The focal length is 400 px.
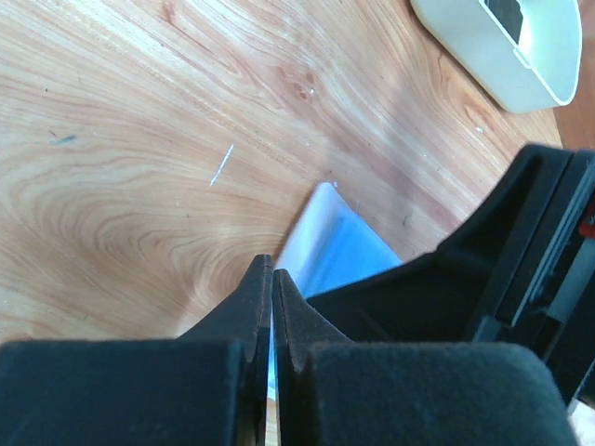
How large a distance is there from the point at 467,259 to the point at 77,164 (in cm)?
13.7

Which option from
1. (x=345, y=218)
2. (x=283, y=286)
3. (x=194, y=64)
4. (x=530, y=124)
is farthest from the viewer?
(x=530, y=124)

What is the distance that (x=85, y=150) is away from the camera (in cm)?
14.3

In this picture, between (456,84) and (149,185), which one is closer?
(149,185)

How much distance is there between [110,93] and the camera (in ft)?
0.488

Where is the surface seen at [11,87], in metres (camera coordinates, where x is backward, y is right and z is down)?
(-0.129, -0.096, -0.045)

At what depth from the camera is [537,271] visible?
0.108m

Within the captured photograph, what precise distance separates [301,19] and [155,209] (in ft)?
0.420

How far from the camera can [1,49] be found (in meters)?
0.127

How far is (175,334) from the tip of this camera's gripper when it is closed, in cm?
5.2

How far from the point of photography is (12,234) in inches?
5.04

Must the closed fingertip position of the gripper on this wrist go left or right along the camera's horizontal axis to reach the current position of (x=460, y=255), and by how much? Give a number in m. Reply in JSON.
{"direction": "right", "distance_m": 0.059}

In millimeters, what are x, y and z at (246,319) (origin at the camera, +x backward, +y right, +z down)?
(-94, -12, 23)

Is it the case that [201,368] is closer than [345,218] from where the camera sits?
Yes

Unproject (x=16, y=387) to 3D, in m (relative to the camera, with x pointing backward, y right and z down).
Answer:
(-0.030, -0.022, 0.013)

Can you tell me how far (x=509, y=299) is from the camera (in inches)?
4.36

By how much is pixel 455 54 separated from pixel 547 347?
0.752 feet

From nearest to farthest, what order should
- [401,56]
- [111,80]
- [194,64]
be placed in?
1. [111,80]
2. [194,64]
3. [401,56]

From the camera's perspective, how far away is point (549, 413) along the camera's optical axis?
0.032 meters

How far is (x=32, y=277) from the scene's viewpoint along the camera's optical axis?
0.131 meters

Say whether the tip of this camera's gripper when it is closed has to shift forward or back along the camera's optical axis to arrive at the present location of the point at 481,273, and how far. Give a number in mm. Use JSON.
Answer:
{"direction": "back", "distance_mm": 25}

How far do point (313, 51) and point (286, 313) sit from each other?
163mm

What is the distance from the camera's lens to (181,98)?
0.167 metres

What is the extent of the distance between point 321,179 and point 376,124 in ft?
0.196

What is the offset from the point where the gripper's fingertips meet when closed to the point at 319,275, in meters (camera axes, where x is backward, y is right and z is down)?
(-0.063, 0.019, 0.008)

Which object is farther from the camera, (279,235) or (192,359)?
(279,235)
